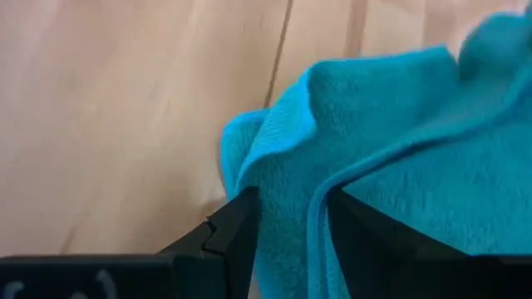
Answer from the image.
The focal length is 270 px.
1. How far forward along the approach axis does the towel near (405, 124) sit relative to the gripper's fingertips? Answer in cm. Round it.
3 cm.
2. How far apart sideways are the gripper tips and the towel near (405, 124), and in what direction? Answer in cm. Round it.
6 cm right.
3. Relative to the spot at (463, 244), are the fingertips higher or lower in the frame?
Higher.
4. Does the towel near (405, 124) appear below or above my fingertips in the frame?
Above.
